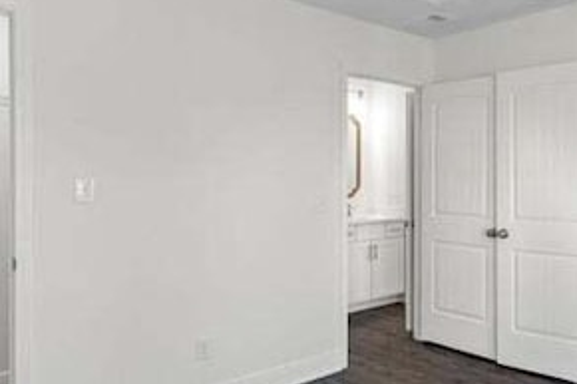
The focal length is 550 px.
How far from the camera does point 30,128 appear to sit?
2907 millimetres

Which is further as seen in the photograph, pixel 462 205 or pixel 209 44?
pixel 462 205

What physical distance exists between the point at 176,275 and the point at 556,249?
7.80ft

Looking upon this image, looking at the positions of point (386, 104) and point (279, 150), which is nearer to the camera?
point (279, 150)

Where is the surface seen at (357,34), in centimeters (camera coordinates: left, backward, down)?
(-52, -397, -117)

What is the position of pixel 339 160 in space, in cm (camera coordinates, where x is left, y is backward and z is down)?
(-39, -391, -23)

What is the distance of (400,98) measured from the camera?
5.68 m

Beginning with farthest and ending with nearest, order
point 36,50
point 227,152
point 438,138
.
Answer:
point 438,138, point 227,152, point 36,50

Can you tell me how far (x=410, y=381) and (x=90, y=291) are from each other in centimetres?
201

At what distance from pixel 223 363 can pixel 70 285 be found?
1001mm

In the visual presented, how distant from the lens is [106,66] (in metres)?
3.08

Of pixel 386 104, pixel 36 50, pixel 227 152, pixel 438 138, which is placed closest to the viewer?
pixel 36 50

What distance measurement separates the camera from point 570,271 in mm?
3324

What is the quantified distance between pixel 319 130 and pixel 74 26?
1.56m

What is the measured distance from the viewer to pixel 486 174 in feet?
12.6

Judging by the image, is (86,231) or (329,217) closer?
(86,231)

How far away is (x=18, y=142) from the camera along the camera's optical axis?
2887 millimetres

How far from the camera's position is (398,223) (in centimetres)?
546

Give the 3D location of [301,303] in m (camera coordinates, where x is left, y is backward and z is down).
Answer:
(-0.12, -3.81, 0.74)

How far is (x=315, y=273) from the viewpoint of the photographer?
3.87 metres

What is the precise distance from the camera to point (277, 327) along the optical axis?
12.2 feet

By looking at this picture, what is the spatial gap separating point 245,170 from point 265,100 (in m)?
0.47

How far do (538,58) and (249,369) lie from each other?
9.28 ft
